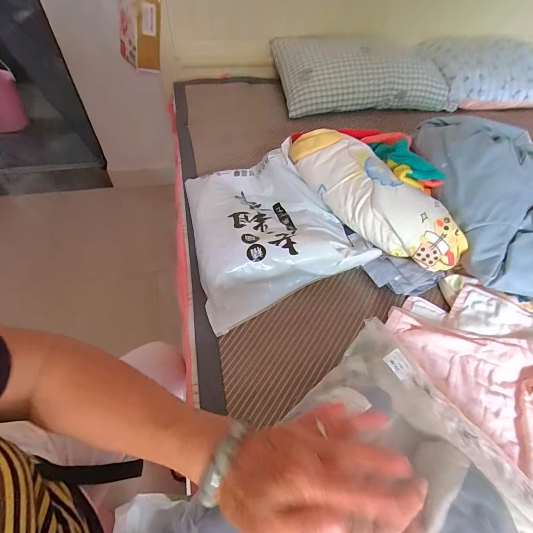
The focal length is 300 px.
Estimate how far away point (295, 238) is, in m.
0.581
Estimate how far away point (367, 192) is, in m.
0.534
